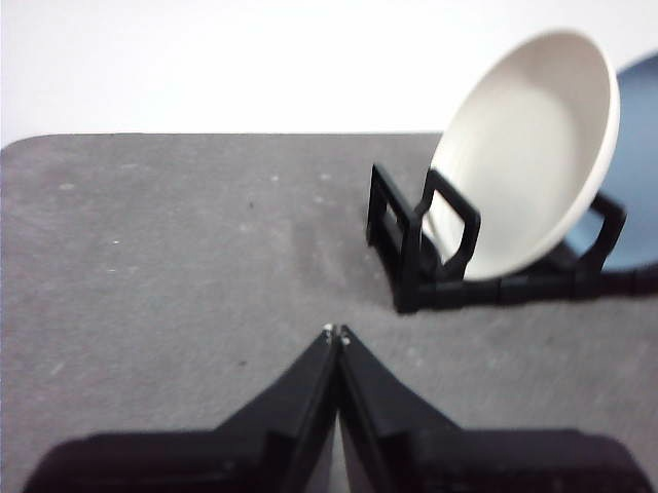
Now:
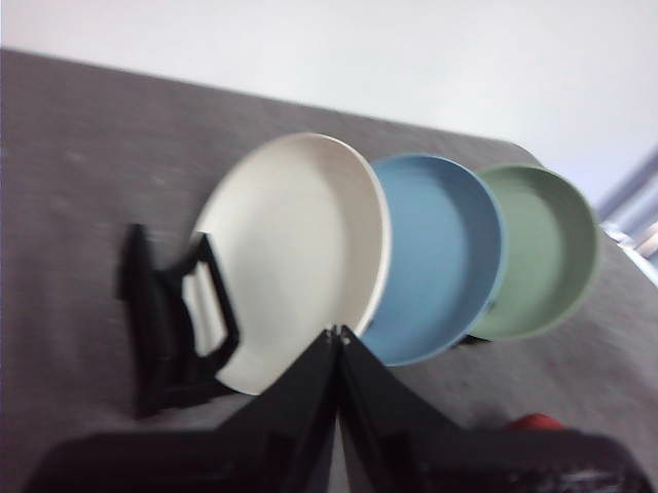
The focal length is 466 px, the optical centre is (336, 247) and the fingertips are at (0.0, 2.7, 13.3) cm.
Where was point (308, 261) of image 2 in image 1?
[540, 164]
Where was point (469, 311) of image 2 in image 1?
out of view
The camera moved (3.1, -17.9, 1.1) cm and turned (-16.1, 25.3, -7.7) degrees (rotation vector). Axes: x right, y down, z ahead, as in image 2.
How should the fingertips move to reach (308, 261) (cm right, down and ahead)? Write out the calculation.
Match in image 1: (540, 164)
Lens distortion: small
Without the rotation = (540, 164) rotated by (16.1, -25.3, 7.7) degrees = (347, 47)
Shift in y = 47 - 261 = -214 px
Pixels from centre = 47 - 247 = -200 px
Depth = (focal length · move down - pixels from centre · move ahead) / shift = (466 · (-17.9) - (-200) · 1.1) / (-214) = (-8341.4 - (-220)) / (-214) = -8121.4 / (-214) = 38.0 cm
Right of the camera = (x - centre x) · depth / focal length = (308 - 336) · 38.0 / 466 = -2.3 cm
Down from the camera = (y - centre y) · depth / focal length = (261 - 247) · 38.0 / 466 = 1.1 cm
Offset = (right, down, depth) - fingertips = (-2.3, 1.1, 38.0) - (0.0, 2.7, 13.3) = (-2.3, -1.6, 24.7) cm
Between the fingers? no
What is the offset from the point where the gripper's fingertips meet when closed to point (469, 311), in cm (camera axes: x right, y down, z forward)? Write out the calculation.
Match in image 1: out of view, so can't triangulate
Depth by eye ≈ 37.4 cm
Right of the camera = (x - centre x) · depth / focal length = (469 - 336) · 37.4 / 466 = 10.7 cm
Down from the camera = (y - centre y) · depth / focal length = (311 - 247) · 37.4 / 466 = 5.1 cm
Offset = (right, down, depth) - fingertips = (10.7, 5.1, 37.4) - (0.0, 2.7, 13.3) = (10.7, 2.4, 24.1) cm
Between the fingers? no
